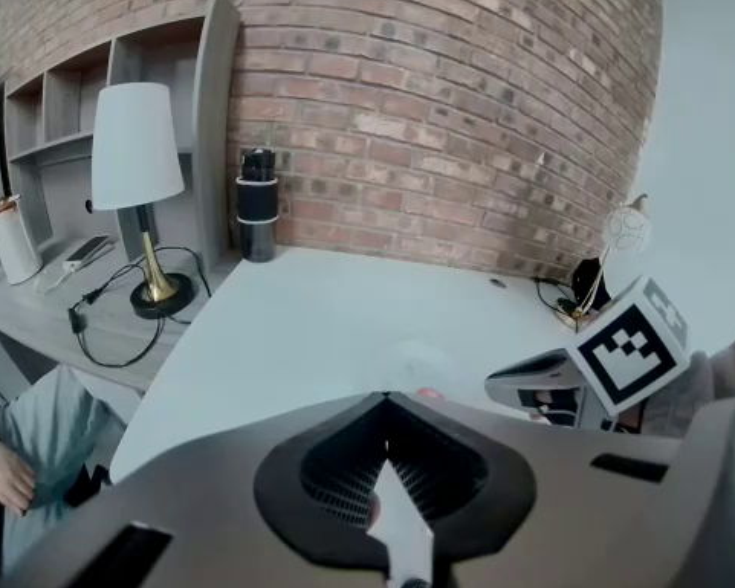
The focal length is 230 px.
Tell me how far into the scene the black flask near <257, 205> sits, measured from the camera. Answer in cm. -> 44.4
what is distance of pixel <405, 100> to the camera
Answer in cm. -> 43.0
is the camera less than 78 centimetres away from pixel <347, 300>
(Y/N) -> Y.
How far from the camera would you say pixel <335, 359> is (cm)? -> 34.1
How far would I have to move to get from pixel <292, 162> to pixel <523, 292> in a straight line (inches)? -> 29.8
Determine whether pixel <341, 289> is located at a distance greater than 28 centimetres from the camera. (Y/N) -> Y.
